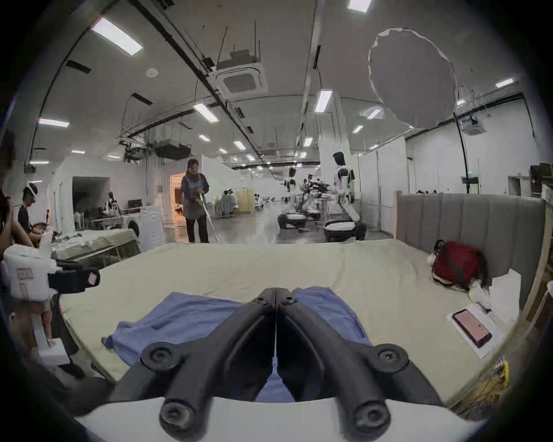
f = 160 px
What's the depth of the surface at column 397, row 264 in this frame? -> It's roughly 65 cm from the lens.
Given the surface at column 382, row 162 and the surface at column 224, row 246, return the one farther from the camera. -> That's the surface at column 382, row 162.
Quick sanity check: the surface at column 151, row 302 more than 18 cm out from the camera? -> yes
